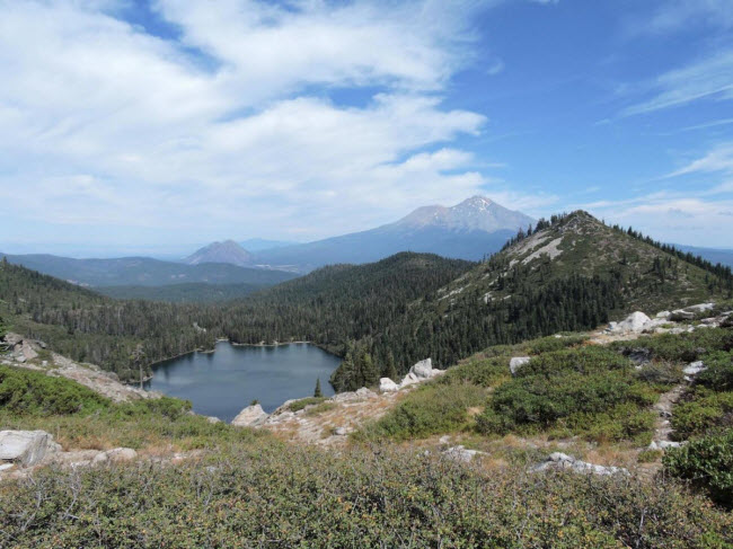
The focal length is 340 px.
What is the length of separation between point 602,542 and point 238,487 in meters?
6.06

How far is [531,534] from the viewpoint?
15.5 feet

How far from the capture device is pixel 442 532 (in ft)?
16.2

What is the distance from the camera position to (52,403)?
1698cm

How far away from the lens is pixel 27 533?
17.2ft

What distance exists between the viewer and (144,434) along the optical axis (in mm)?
13039

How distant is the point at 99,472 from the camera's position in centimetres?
690

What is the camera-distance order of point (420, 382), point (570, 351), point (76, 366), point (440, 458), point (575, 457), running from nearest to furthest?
point (440, 458), point (575, 457), point (570, 351), point (420, 382), point (76, 366)

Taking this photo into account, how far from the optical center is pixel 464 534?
16.7 ft

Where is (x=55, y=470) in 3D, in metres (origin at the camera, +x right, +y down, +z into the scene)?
(-6.43, 4.06, 7.13)

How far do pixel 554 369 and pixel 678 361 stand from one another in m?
4.79

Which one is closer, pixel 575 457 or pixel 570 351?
pixel 575 457

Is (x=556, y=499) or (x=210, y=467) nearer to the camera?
(x=556, y=499)

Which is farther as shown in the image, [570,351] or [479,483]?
[570,351]

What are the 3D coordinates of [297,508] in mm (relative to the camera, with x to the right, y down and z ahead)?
(-1179, 3988, 5859)

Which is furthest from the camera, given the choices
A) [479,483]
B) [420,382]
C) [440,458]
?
[420,382]

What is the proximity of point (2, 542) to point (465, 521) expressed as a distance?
677 cm

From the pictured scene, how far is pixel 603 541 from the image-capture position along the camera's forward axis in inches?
191

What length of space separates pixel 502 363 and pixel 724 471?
13826 mm

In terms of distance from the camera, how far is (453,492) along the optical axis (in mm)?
5891

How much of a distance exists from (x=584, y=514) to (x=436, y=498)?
2.30m

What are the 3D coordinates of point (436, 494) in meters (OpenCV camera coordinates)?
(1.25, 3.91, 6.12)

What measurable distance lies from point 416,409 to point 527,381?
508 cm
